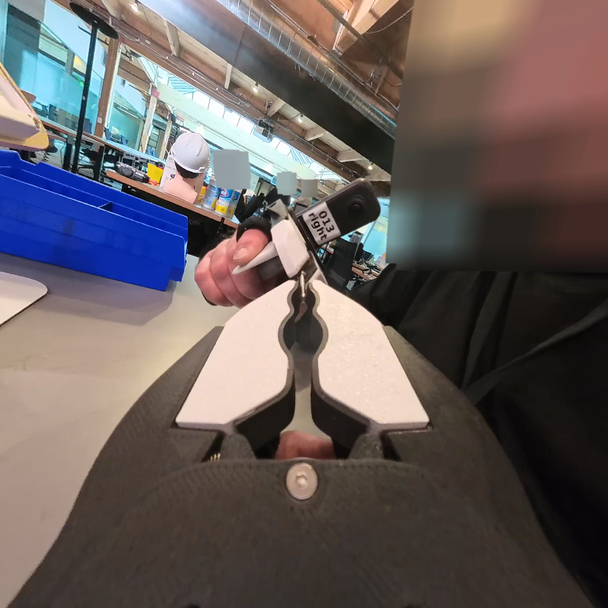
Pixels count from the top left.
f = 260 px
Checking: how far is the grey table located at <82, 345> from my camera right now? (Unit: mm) 257 millimeters
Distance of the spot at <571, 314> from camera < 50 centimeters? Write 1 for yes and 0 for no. 1
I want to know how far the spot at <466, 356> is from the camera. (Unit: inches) 11.1 inches
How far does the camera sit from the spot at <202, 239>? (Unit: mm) 2036 millimeters
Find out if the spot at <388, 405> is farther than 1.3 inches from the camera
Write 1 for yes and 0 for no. 1
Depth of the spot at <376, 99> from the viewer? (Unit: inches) 139.5 inches
